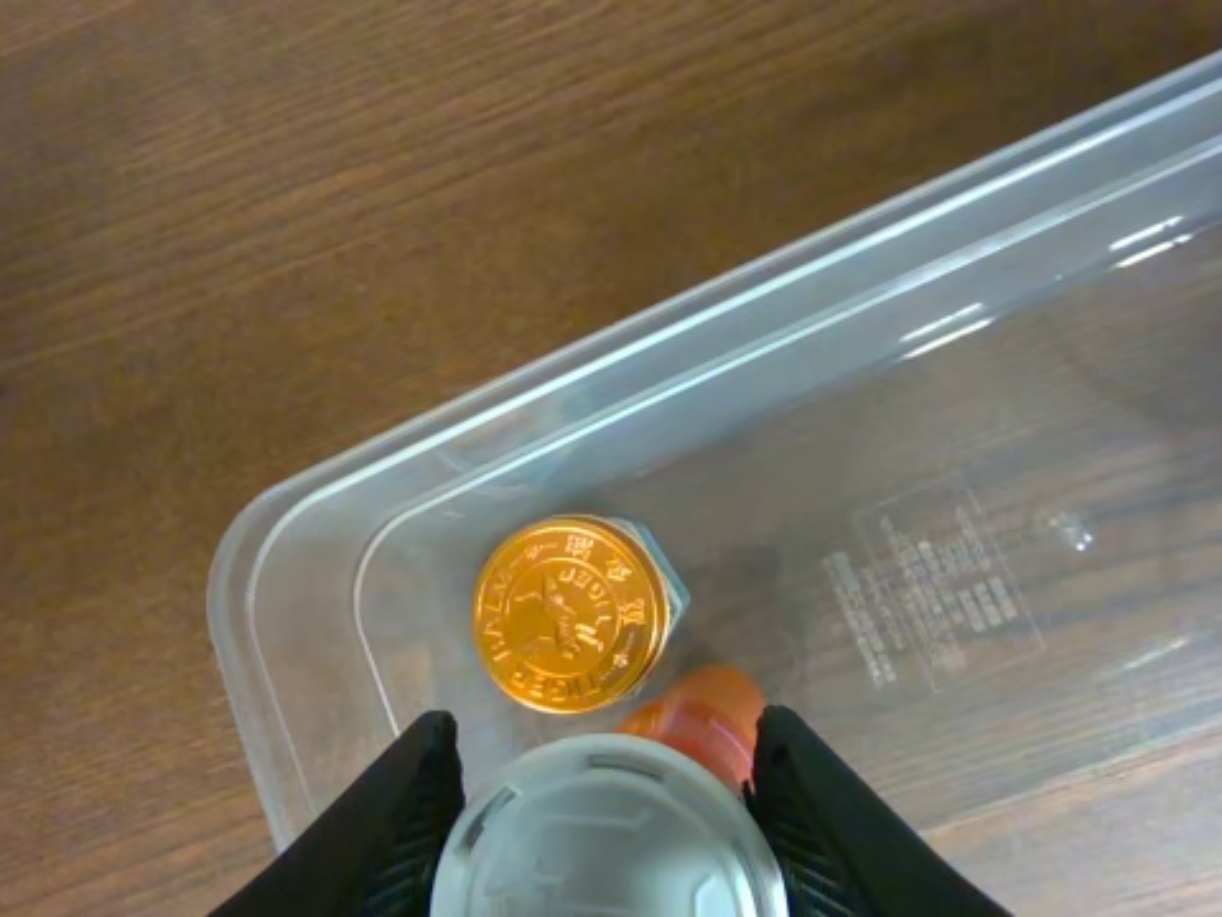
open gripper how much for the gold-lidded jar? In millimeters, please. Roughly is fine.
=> approx. 41mm
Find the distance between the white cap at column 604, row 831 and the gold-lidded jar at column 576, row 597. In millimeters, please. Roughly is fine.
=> approx. 84mm
